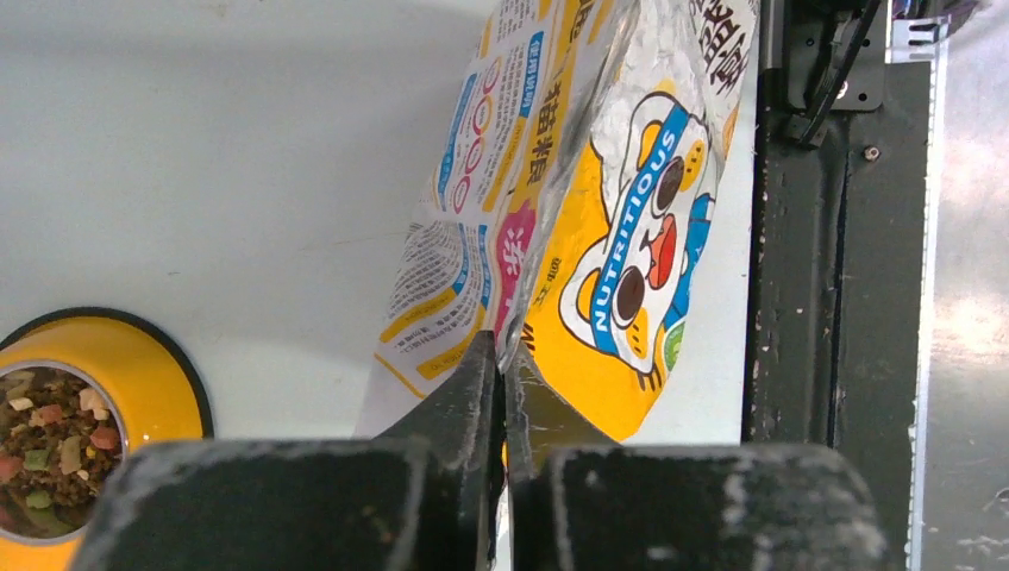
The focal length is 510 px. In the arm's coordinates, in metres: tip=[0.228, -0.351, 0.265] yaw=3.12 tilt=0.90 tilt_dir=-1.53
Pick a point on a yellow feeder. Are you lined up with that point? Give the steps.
Yellow feeder: at (93, 342)
Where the gripper would land if lowered vertically: (530, 313)
Gap right in the picture ≈ -0.343 m
Gap up in the picture ≈ -0.021 m
Picture right, in the arm's axes = (cos(yaw), sin(yaw)) = (cos(3.12), sin(3.12)) = (-1.000, 0.022)
Picture up, in the arm's axes = (-sin(yaw), cos(yaw)) = (-0.022, -1.000)
Move = gap right * picture right + gap up * picture up = -0.343 * (-1.000, 0.022) + (-0.021) * (-0.022, -1.000) = (0.343, 0.013) m
Goal = tip + move = (0.228, -0.351) + (0.343, 0.013) = (0.571, -0.338) m
Distance to move = sqrt(0.343^2 + 0.013^2) = 0.343 m
Lined up (within 0.02 m)? 0.343 >= 0.02, so no
